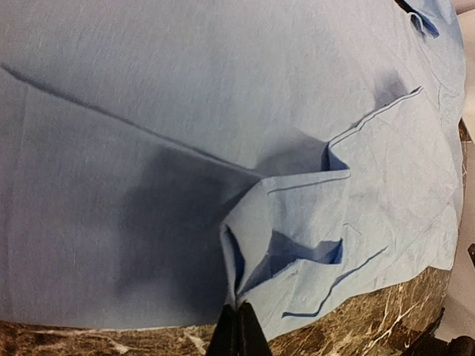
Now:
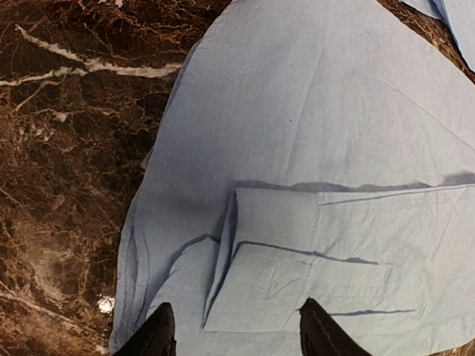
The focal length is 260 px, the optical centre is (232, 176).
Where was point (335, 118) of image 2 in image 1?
out of view
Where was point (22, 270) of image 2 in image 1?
out of view
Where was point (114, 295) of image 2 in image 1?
out of view
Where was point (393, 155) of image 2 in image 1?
[283, 16]
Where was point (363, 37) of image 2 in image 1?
out of view
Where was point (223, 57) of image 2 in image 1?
out of view
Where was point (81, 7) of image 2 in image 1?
out of view
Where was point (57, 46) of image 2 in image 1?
out of view
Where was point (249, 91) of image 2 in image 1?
out of view
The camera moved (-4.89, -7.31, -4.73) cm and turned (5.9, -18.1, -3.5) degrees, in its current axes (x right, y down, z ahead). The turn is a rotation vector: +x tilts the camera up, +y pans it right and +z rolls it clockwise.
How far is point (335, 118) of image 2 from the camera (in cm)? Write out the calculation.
In image 1: out of view, so can't triangulate
Estimated depth ~ 18.0 cm
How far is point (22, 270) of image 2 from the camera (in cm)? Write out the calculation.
In image 1: out of view, so can't triangulate
Estimated depth ~ 12.9 cm
